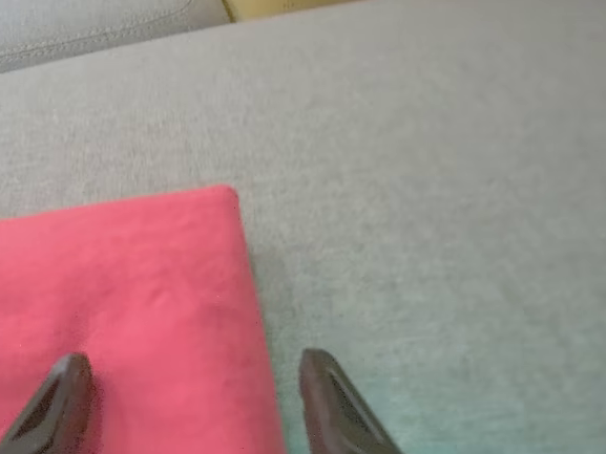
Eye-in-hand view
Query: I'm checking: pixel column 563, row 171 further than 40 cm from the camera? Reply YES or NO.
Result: NO.
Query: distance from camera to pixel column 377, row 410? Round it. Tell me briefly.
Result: Pixel column 377, row 410 is at a depth of 12 cm.
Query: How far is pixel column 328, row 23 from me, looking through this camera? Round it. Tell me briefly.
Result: Pixel column 328, row 23 lies at roughly 32 cm from the camera.
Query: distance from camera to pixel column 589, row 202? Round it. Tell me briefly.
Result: Seen from the camera, pixel column 589, row 202 lies at a depth of 18 cm.
